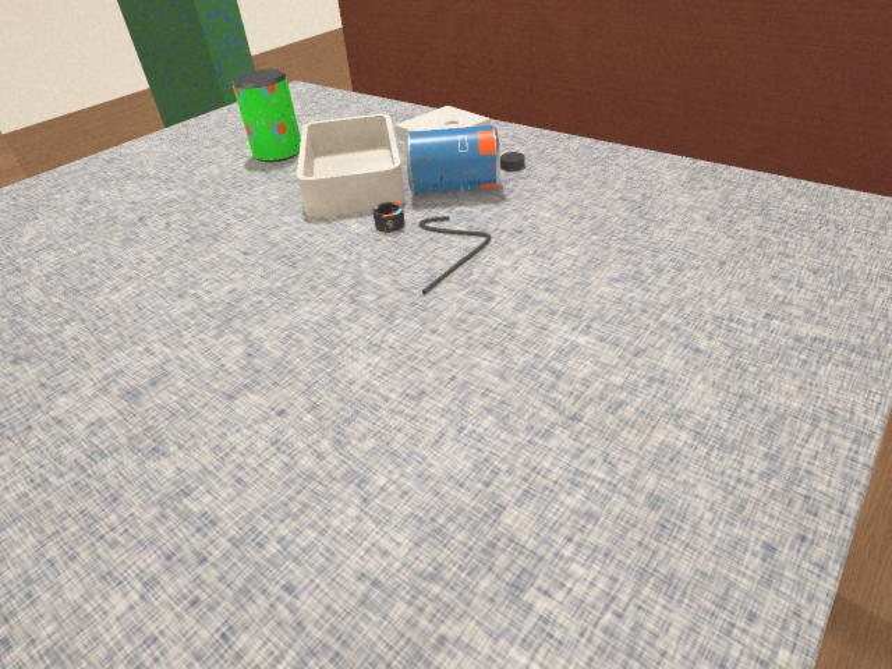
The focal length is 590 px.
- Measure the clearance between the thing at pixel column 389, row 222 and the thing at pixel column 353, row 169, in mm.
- 27mm
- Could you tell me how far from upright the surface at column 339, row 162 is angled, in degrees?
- 90°
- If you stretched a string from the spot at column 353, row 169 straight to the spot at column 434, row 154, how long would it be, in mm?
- 166mm
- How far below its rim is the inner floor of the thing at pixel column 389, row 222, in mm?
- 19mm
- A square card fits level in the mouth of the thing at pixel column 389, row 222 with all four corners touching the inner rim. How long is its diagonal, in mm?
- 26mm
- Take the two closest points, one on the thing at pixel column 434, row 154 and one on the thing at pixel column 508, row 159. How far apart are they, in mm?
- 19mm
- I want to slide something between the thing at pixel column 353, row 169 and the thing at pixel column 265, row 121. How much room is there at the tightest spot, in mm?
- 24mm
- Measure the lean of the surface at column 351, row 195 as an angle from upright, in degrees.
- 0°
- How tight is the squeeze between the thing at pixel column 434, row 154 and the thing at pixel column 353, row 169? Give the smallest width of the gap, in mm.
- 8mm
